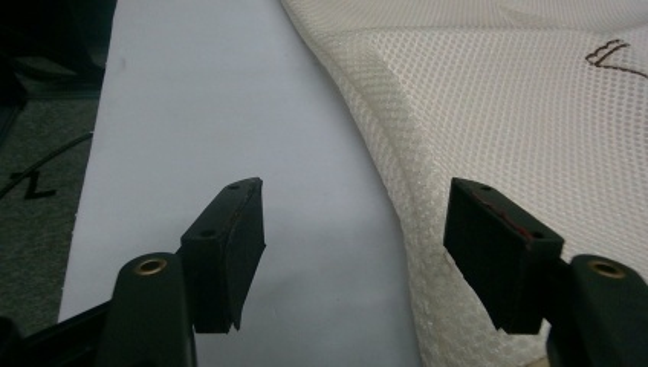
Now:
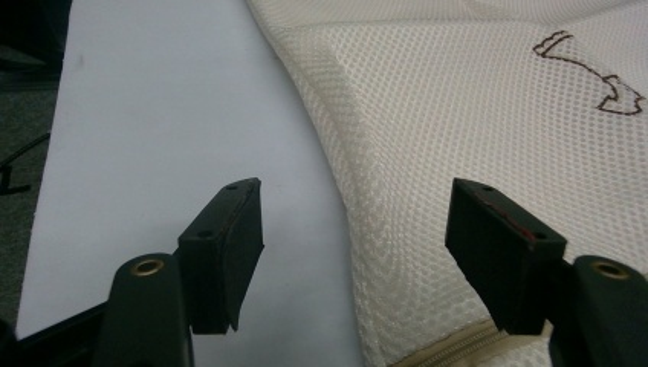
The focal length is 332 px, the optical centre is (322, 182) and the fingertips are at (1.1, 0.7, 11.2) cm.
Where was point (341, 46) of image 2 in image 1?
[388, 52]
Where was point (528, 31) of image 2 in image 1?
[579, 39]
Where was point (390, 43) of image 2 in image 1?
[438, 49]
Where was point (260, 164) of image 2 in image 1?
[303, 171]
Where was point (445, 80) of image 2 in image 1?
[495, 88]
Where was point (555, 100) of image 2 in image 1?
[613, 111]
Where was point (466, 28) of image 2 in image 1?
[516, 35]
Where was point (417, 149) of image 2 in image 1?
[470, 158]
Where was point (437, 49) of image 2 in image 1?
[486, 56]
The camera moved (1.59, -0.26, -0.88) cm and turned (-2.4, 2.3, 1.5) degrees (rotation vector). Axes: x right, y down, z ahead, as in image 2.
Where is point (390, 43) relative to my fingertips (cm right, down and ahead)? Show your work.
Match in image 1: (438, 49)
Lens distortion: small
Without the rotation = (438, 49) rotated by (2.4, -2.3, -1.5) degrees = (421, 32)
Disparity in x = 421 - 390 = 31 px
Pixels from centre = 421 - 322 = 99 px
Depth = (focal length · move right - pixels from centre · move ahead) / disparity = (332 · 1.59 - 99 · (-0.88)) / 31 = (527.88 - (-87.12)) / 31 = 615 / 31 = 19.8 cm
Right of the camera = (x - centre x) · depth / focal length = (390 - 322) · 19.8 / 332 = 4.1 cm
Down from the camera = (y - centre y) · depth / focal length = (43 - 182) · 19.8 / 332 = -8.3 cm
From the fingertips = (right, down, depth) - fingertips = (4.1, -8.3, 19.8) - (1.1, 0.7, 11.2) = (3.0, -9.0, 8.6) cm
Between the fingers? no
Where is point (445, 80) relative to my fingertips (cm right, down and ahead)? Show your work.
Match in image 1: (495, 88)
Lens distortion: small
Without the rotation = (495, 88) rotated by (2.4, -2.3, -1.5) degrees = (478, 70)
Disparity in x = 478 - 445 = 33 px
Pixels from centre = 478 - 322 = 156 px
Depth = (focal length · move right - pixels from centre · move ahead) / disparity = (332 · 1.59 - 156 · (-0.88)) / 33 = (527.88 - (-137.28)) / 33 = 665.16 / 33 = 20.2 cm
Right of the camera = (x - centre x) · depth / focal length = (445 - 322) · 20.2 / 332 = 7.5 cm
Down from the camera = (y - centre y) · depth / focal length = (80 - 182) · 20.2 / 332 = -6.2 cm
From the fingertips = (right, down, depth) - fingertips = (7.5, -6.2, 20.2) - (1.1, 0.7, 11.2) = (6.4, -6.9, 9.0) cm
Between the fingers? no
